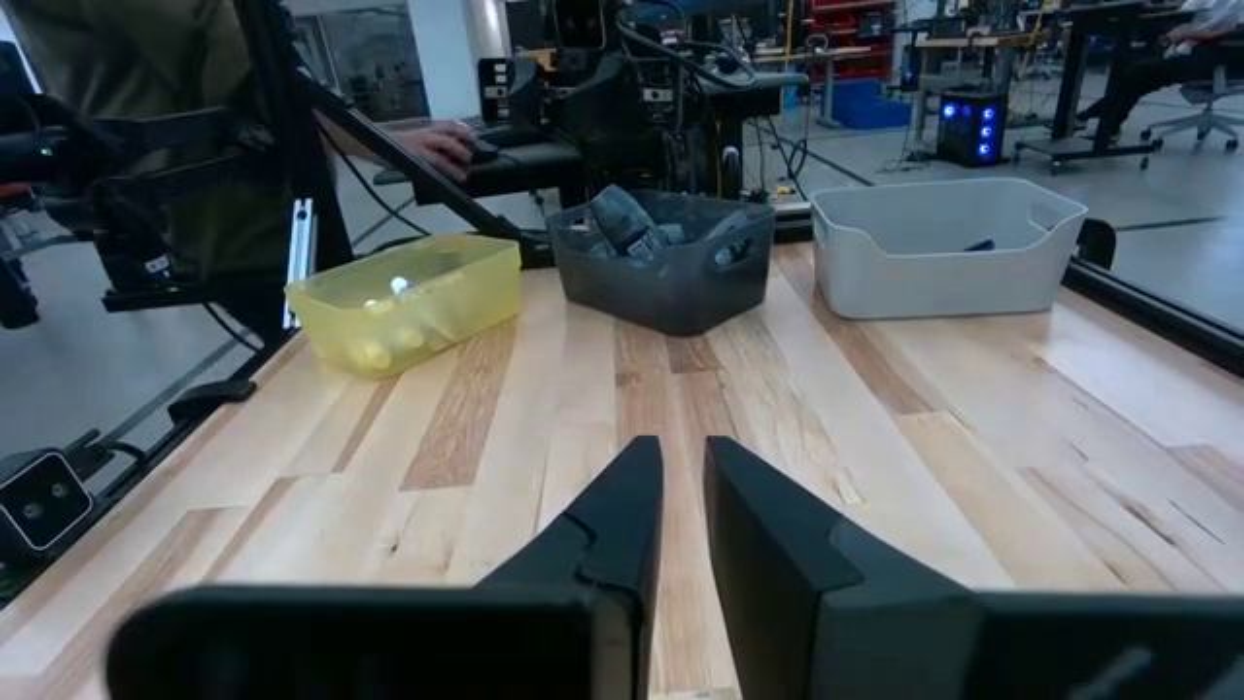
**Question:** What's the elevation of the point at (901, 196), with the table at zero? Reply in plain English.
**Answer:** Relative to the table, the height of the point at (901, 196) is 7cm.

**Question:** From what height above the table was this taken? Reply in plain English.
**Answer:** The lens's height over the table is 23cm.

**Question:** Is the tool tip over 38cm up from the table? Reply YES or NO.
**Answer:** NO

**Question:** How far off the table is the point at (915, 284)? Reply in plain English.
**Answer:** Measured up from the table, the point at (915, 284) is at 3cm.

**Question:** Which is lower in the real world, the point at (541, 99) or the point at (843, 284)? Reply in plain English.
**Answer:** Of the point at (541, 99) and the point at (843, 284), the point at (843, 284) is lower.

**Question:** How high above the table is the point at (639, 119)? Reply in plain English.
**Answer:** Measured up from the table, the point at (639, 119) is at 17cm.

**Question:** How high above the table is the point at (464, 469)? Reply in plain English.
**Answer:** Relative to the table, the height of the point at (464, 469) is 0cm.

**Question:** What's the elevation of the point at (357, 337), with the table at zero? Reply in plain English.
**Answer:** The point at (357, 337) is 4cm above the table.

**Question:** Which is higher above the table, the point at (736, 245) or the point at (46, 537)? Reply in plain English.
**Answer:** Of the point at (736, 245) and the point at (46, 537), the point at (736, 245) is higher.

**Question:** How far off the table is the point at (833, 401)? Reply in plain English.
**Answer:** The point at (833, 401) is 0cm above the table.

